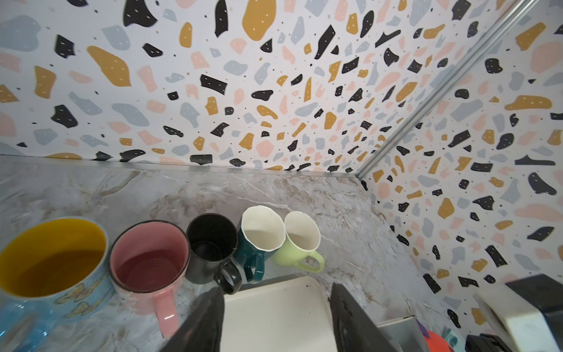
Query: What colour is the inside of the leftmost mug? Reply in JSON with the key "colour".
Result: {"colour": "yellow"}
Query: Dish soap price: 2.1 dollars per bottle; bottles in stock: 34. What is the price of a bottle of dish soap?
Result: A bottle of dish soap costs 2.1 dollars.
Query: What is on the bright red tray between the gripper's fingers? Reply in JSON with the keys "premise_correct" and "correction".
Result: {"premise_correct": false, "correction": "The tray between the gripper's fingers is white, not red."}
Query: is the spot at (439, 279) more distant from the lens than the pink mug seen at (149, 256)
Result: Yes.
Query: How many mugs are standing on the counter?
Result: Five mugs.
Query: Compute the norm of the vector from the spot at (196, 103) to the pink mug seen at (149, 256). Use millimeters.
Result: 285 millimeters.
